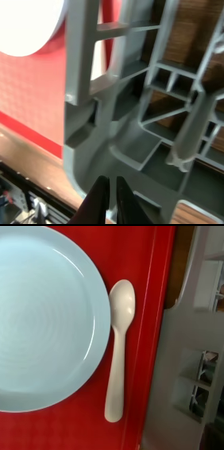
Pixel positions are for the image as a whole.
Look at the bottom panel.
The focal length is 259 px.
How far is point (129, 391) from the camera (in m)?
0.299
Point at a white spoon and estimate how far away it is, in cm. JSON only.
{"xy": [119, 352], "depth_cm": 28.3}
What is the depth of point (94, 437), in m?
0.301
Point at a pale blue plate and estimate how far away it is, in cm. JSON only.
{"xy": [13, 315], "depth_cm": 26.6}
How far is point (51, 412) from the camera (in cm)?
28.9
